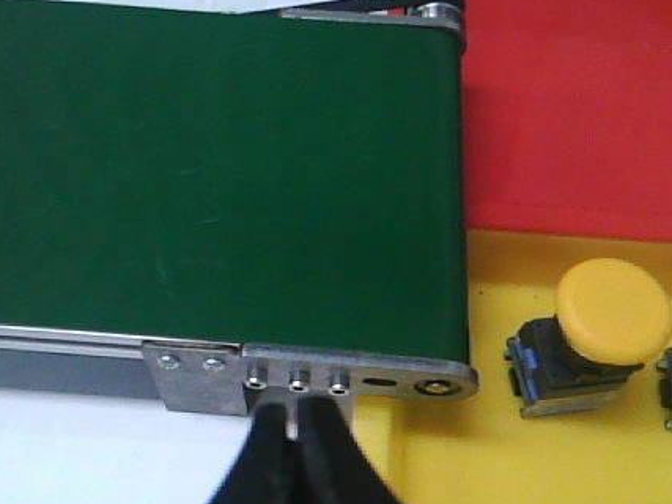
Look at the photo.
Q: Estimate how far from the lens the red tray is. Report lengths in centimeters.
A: About 40.0 cm.
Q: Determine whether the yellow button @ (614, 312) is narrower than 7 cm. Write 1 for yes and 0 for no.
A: 1
